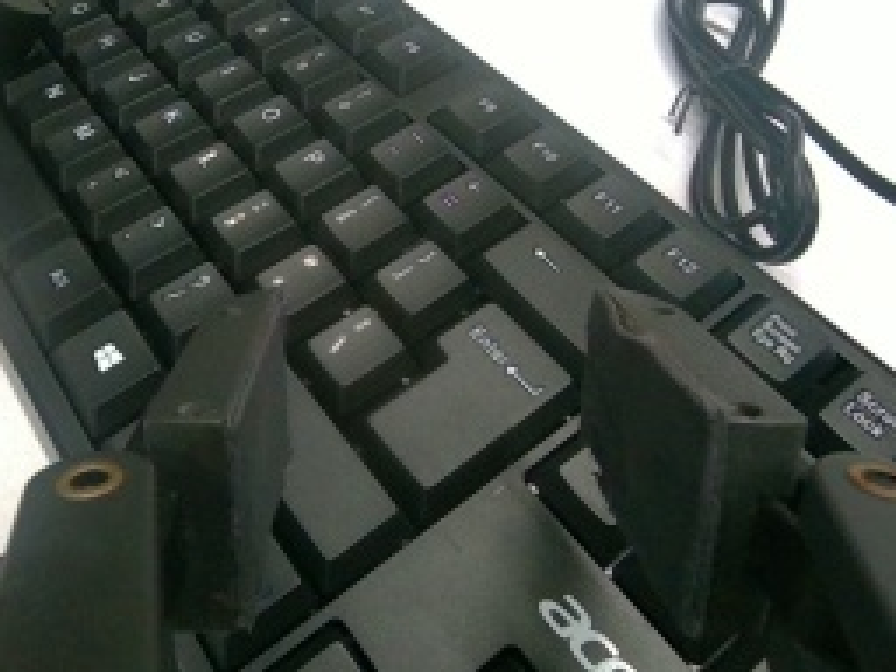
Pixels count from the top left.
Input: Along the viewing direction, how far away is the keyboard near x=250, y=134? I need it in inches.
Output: ~6.8 inches
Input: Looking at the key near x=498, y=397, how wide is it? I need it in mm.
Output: ~19 millimetres
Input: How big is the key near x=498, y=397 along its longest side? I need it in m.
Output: ~0.036 metres
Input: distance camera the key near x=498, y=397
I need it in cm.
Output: ~13.2 centimetres
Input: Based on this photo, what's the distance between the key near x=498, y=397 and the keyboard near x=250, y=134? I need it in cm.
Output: ~8.4 centimetres
